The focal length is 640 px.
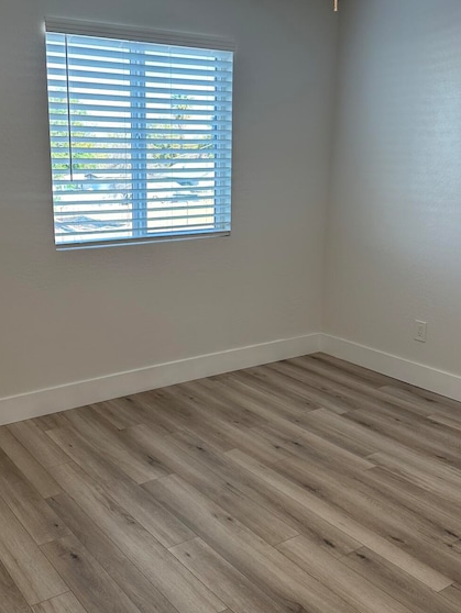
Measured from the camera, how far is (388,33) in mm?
4038

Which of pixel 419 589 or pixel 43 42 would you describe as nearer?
pixel 419 589

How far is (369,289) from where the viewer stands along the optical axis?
4.45 metres

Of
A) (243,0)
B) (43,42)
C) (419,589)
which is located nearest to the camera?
(419,589)

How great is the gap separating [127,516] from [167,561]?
33cm

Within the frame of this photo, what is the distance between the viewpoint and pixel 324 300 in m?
4.81

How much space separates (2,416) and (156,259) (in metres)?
1.26

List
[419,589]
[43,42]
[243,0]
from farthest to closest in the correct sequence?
[243,0], [43,42], [419,589]

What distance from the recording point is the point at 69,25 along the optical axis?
10.6 feet

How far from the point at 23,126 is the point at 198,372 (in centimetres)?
190

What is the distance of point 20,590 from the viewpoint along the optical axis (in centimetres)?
220

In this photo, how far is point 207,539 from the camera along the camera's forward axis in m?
2.54

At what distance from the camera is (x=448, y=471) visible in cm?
314

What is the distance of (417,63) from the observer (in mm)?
3900

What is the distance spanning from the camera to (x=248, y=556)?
2.45 meters

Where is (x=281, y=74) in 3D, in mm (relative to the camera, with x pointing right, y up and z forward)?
(334, 1541, 4183)

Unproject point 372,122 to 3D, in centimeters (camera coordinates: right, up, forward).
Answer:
(94, 122, 424)

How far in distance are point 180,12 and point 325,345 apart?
2.55 meters

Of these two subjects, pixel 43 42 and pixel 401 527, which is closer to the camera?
pixel 401 527

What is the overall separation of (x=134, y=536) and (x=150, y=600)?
361 mm

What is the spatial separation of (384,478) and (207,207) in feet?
6.36

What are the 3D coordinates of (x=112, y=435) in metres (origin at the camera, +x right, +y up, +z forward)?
(-0.62, -0.67, 3.36)
